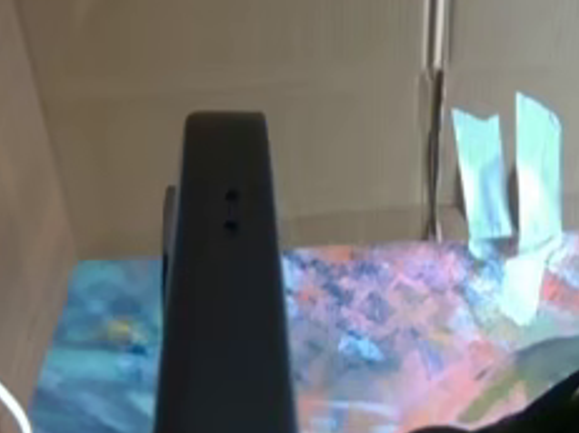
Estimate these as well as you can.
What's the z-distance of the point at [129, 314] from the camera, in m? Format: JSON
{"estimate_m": 1.106}
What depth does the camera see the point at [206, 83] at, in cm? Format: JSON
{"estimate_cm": 91.7}
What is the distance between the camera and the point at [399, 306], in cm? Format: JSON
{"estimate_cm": 109.6}
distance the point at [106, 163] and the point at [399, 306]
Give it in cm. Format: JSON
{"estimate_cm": 42.8}
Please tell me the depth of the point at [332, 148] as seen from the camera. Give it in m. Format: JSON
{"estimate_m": 0.962}
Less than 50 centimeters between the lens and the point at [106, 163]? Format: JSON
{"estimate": false}
